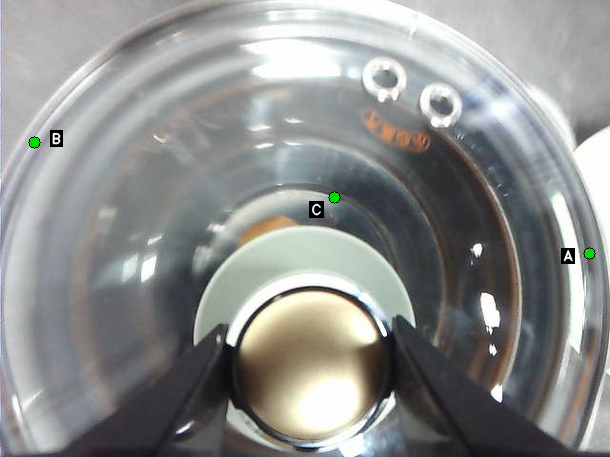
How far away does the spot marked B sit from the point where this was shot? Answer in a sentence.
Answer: The range from the camera to the spot marked B is 17.2 cm.
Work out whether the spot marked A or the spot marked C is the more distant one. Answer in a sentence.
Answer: Of the spot marked A and the spot marked C, the one with the larger depth is the spot marked C.
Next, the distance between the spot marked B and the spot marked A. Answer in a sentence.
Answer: distance from the spot marked B to the spot marked A is roughly 22.7 cm
